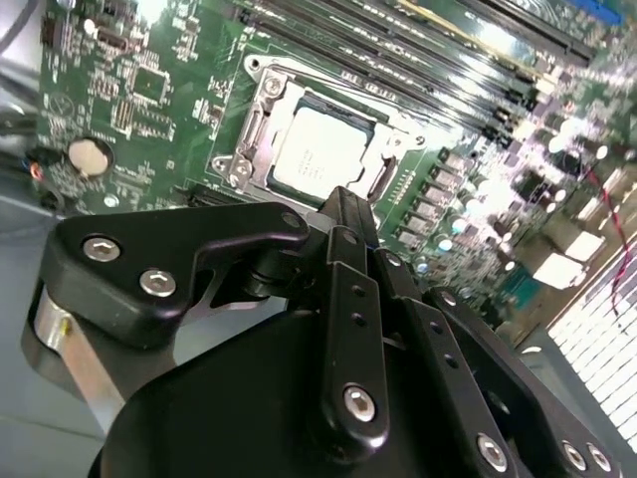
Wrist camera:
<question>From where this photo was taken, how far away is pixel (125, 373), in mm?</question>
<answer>The camera is 67 mm from pixel (125, 373).</answer>
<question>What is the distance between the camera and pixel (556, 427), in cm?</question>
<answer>About 8.5 cm from the camera.</answer>
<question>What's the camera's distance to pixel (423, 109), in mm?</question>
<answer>About 205 mm.</answer>
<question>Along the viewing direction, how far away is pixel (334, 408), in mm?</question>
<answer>Roughly 62 mm.</answer>
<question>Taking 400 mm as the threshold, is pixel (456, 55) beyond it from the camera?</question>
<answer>Nope</answer>
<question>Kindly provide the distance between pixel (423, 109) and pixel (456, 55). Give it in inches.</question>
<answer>1.1 in or so.</answer>
